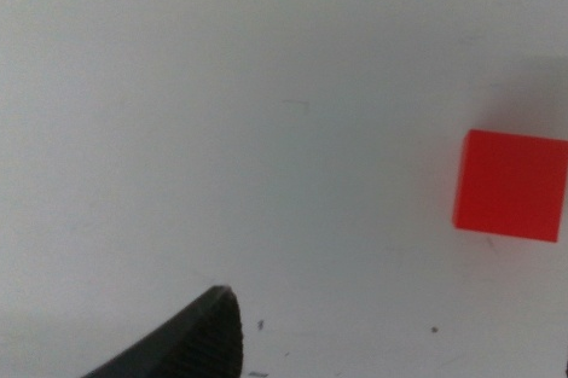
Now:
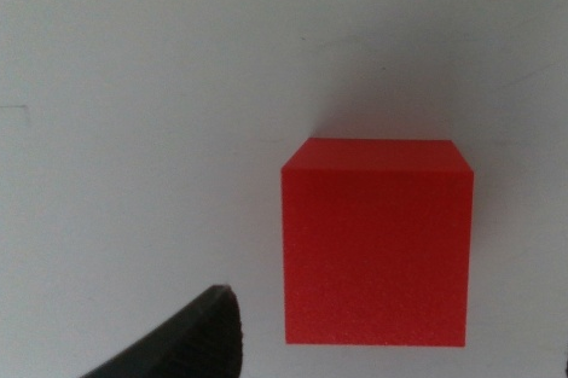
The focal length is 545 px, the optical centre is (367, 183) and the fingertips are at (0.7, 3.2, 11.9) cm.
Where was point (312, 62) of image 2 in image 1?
[473, 95]
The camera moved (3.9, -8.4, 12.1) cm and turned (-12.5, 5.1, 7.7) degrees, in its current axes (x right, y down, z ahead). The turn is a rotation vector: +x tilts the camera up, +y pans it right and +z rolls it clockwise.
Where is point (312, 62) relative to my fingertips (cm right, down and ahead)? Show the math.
Same point in image 1: (473, 95)
Lens distortion: small
Without the rotation = (473, 95) rotated by (12.5, -5.1, -7.7) degrees = (407, -42)
Disparity in y = -42 - 62 = -104 px
Pixels from centre = -42 - 183 = -225 px
Depth = (focal length · move down - pixels from centre · move ahead) / disparity = (545 · (-8.4) - (-225) · 12.1) / (-104) = (-4578 - (-2722.5)) / (-104) = -1855.5 / (-104) = 17.8 cm
Right of the camera = (x - centre x) · depth / focal length = (312 - 367) · 17.8 / 545 = -1.8 cm
Down from the camera = (y - centre y) · depth / focal length = (62 - 183) · 17.8 / 545 = -4.0 cm
Offset = (right, down, depth) - fingertips = (-1.8, -4.0, 17.8) - (0.7, 3.2, 11.9) = (-2.5, -7.2, 5.9) cm
Between the fingers? no
